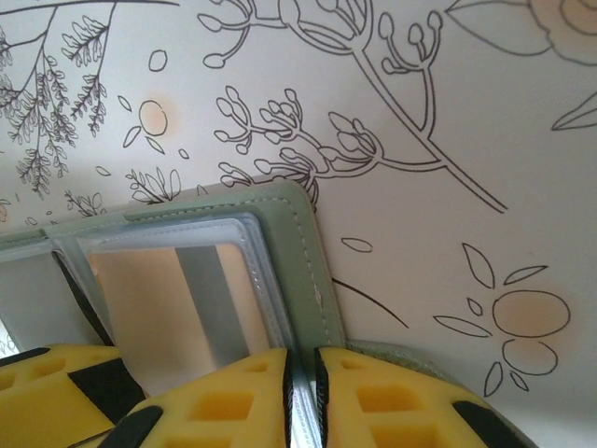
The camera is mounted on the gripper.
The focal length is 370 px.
Scanning this image left to right, as in English, would you reach the tan card at (x=140, y=289) before or after the centre? Return JSON.
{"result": "before"}

If this photo were mirrored left to right, would the tan card at (x=140, y=289) end up on the left half? Return JSON.
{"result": "no"}

